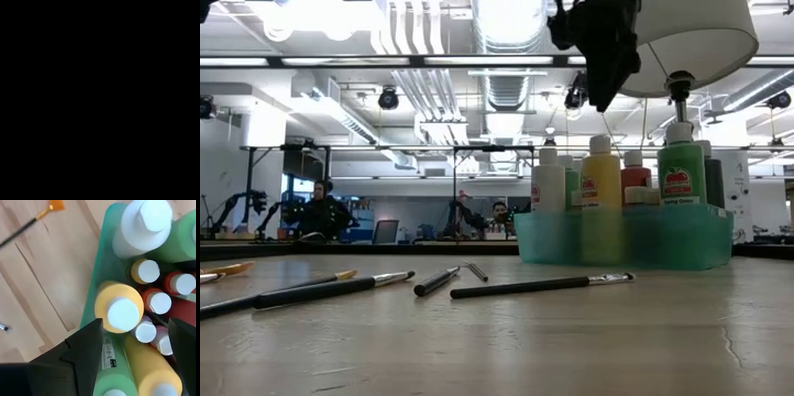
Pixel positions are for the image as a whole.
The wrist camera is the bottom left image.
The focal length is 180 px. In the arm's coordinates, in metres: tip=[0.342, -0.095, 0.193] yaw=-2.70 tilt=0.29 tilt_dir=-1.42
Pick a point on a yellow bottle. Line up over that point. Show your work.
Yellow bottle: pixel (117, 308)
Where the gripper would land: (132, 314)
Gap right in the picture ≈ -0.012 m
Gap up in the picture ≈ 0.006 m
Picture right, in the arm's axes = (cos(yaw), sin(yaw)) = (cos(-2.70), sin(-2.70)) = (-0.904, -0.427)
Picture up, in the arm's axes = (-sin(yaw), cos(yaw)) = (0.427, -0.904)
Move = gap right × picture right + gap up × picture up = -0.012 × (-0.904, -0.427) + 0.006 × (0.427, -0.904) = (0.013, 0.000) m
Target = tip + move = (0.342, -0.095) + (0.013, 0.000) = (0.355, -0.095) m
Distance to move = √(0.013² + 0.000²) = 0.013 m
Lined up already (within 0.02 m)? 0.013 < 0.02, so yes
